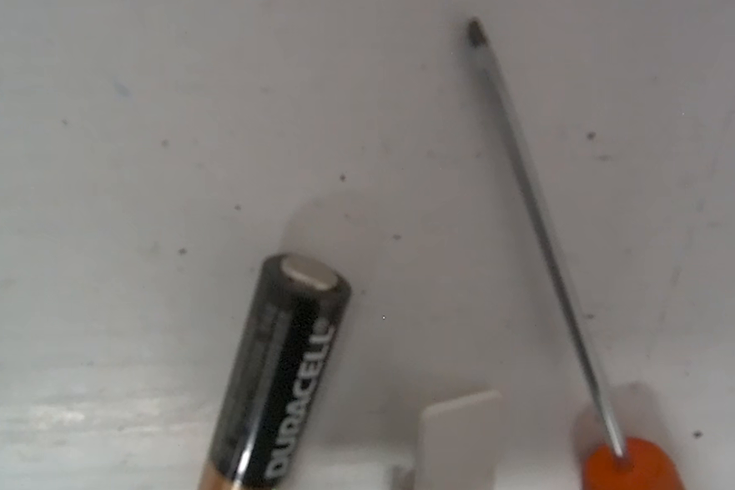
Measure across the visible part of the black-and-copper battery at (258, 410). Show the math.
True size ≈ 1.3 cm
Edges: (223, 399), (305, 425)
Size in the image = √((305 − 223)² + (425 − 399)²) = 86 px
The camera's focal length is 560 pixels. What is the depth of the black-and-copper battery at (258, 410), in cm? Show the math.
Depth = focal length × true size ÷ size in the image = 560 × 1.3 ÷ 86 = 8.5 cm
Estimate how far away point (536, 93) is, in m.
0.089
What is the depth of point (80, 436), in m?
0.100
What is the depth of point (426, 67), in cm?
8.6
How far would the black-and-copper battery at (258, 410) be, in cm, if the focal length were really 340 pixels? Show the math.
Depth = focal length × true size ÷ size in the image = 340 × 1.3 ÷ 86 = 5.1 cm
